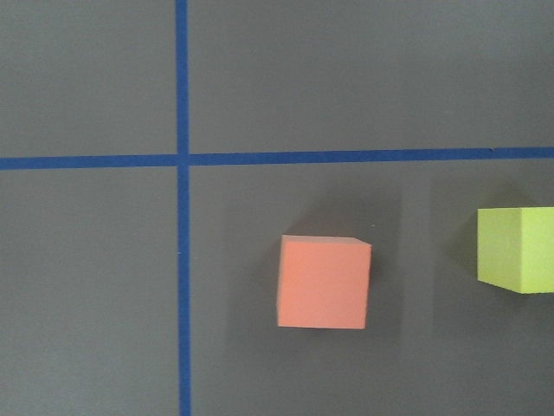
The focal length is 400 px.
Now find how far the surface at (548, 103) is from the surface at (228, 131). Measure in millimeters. 277 millimeters
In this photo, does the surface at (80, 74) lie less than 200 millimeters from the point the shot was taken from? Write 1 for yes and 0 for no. 0
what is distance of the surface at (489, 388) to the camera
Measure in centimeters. 35 centimeters
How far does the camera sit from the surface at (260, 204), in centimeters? 34 centimeters
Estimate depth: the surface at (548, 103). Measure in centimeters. 35 centimeters
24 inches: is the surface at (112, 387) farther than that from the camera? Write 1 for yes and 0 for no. 0
